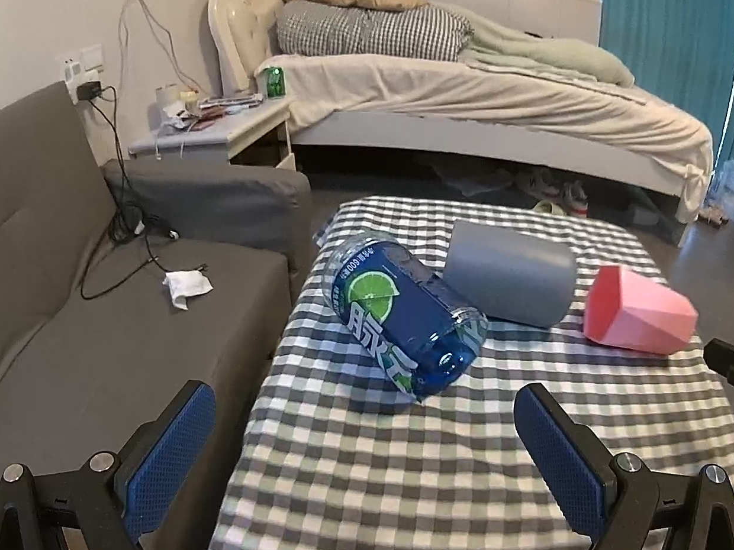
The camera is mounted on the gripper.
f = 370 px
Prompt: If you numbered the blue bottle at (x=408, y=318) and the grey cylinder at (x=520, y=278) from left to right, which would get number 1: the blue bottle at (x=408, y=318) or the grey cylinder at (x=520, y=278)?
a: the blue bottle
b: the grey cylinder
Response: a

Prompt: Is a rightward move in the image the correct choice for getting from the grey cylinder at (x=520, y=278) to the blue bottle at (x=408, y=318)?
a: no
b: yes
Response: a

